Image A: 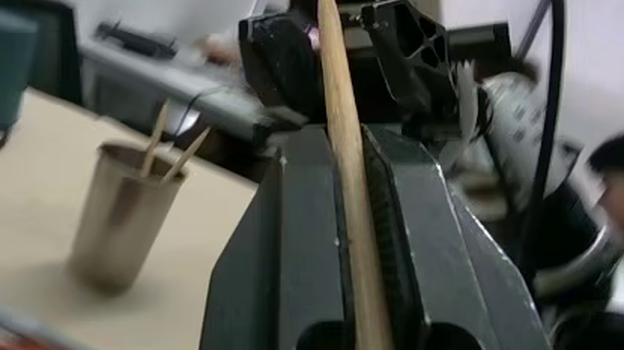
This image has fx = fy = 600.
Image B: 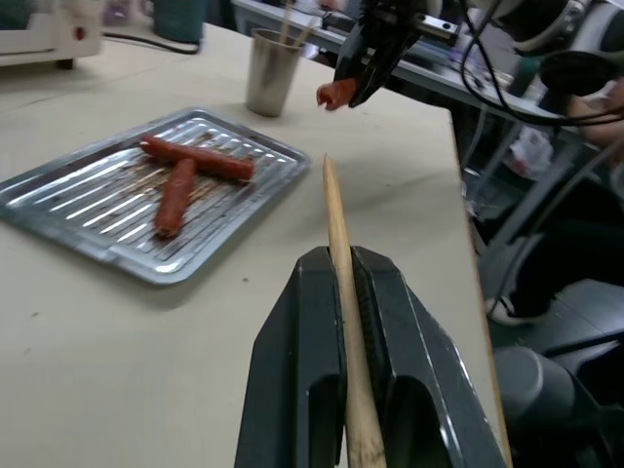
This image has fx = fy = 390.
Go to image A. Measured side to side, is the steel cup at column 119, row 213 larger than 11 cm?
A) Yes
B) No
B
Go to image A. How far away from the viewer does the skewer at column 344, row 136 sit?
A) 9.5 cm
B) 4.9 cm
A
